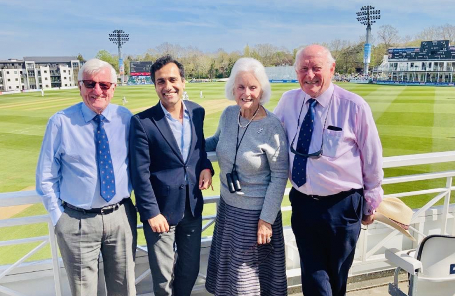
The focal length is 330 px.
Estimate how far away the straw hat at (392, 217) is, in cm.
190.2
